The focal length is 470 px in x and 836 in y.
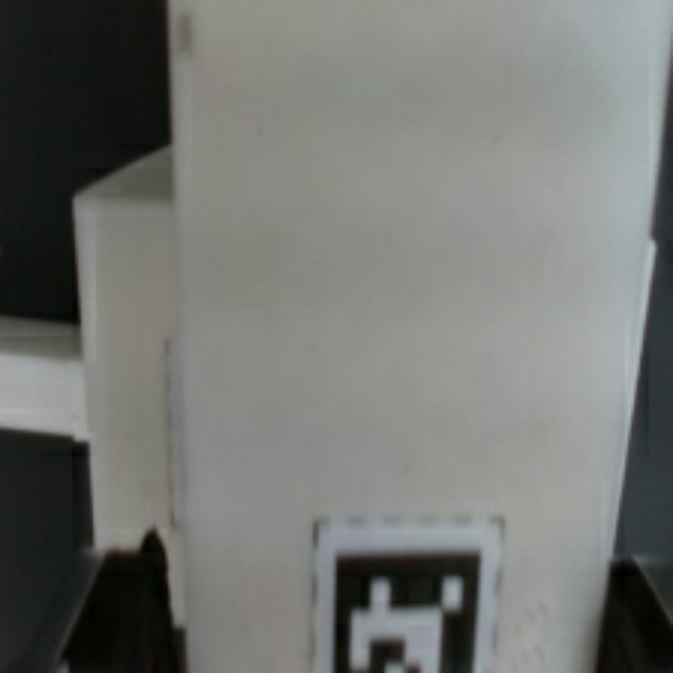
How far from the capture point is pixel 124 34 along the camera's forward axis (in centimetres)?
21.3

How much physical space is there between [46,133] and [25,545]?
0.402ft

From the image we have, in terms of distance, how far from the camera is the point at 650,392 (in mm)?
252

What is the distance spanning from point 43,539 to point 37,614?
2.7 centimetres

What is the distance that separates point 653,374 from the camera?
251 millimetres

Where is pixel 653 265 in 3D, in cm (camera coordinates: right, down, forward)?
(15.8, -1.9, 24.0)

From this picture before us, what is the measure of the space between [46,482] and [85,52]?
0.124 m

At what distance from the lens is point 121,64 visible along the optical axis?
8.47 inches

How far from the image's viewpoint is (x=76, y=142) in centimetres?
22.0

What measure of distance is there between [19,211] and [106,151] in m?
0.045

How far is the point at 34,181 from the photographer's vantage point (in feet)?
0.729

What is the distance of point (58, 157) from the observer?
0.221m

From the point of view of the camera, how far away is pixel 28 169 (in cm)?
22.1

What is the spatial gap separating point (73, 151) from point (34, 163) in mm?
19

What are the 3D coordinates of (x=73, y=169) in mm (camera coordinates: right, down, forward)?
(-125, -42, 222)

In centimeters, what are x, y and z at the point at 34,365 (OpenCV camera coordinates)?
(-14.3, 0.9, 22.2)

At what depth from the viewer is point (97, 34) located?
0.213 m
